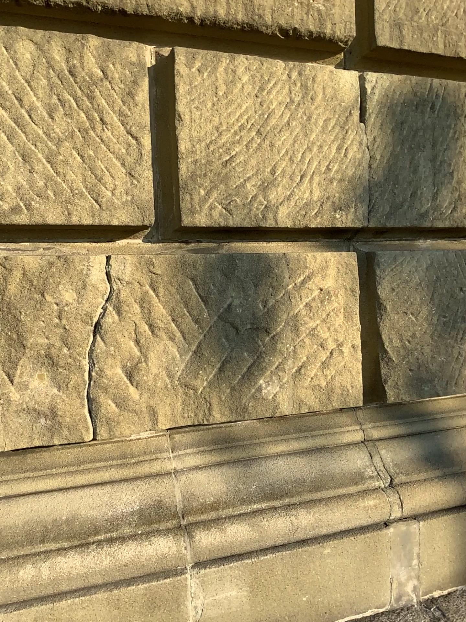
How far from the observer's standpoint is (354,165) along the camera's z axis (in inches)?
57.4

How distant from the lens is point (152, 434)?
1.30 m

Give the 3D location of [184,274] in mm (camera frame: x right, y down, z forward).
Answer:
(-119, -74, 1293)

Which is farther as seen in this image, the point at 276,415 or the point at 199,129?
the point at 276,415

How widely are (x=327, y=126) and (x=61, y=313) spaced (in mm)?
871

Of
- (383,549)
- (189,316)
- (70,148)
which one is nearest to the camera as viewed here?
(70,148)

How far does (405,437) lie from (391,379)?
0.65 feet

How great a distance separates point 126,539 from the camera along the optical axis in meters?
1.20

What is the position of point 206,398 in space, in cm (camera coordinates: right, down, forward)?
(-7, 24, 133)

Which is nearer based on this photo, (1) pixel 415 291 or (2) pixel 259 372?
(2) pixel 259 372

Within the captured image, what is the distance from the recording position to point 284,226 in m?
1.40

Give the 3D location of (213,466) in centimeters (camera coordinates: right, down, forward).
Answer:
(-5, 43, 137)

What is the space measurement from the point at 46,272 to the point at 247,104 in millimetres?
670

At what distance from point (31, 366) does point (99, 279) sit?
0.83ft

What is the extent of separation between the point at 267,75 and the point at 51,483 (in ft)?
3.86

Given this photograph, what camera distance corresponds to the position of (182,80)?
4.24 ft

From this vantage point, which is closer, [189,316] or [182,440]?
[189,316]

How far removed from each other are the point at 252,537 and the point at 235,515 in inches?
2.6

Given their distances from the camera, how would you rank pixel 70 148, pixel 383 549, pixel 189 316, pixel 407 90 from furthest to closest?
pixel 407 90 > pixel 383 549 > pixel 189 316 > pixel 70 148

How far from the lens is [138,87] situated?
125 cm

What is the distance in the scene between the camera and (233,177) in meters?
1.34

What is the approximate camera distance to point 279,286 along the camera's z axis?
1.38 meters

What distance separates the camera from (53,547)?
45.5 inches
